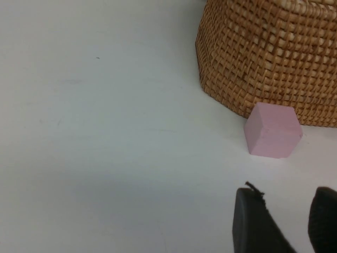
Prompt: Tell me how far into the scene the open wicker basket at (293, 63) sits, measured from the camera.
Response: About 272 mm

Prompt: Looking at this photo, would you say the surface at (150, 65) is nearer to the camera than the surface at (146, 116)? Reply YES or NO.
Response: NO

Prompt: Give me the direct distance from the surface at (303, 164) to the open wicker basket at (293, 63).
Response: About 93 mm

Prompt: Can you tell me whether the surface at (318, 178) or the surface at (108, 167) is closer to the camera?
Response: The surface at (108, 167)

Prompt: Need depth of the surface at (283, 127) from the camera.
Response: About 271 mm

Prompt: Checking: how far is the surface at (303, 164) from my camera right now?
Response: About 294 mm

